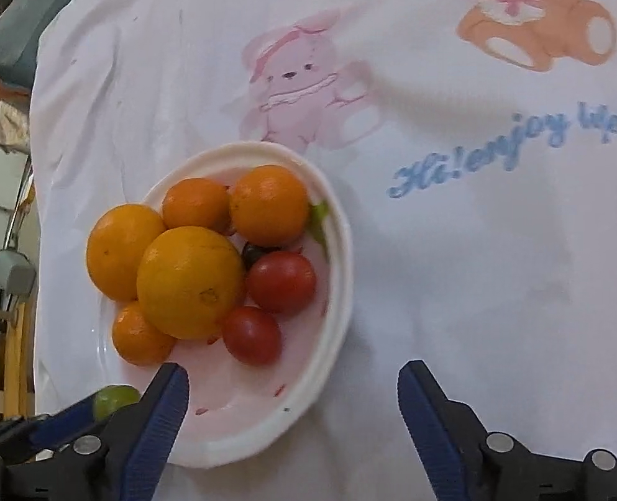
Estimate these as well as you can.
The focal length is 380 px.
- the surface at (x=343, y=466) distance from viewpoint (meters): 0.158
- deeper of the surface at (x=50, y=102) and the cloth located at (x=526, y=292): surface at (x=50, y=102)
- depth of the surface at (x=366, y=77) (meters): 0.216
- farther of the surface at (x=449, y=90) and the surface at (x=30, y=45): surface at (x=30, y=45)
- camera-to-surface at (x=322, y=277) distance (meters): 0.192
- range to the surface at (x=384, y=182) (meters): 0.191
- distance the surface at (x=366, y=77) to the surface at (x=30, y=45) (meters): 0.483
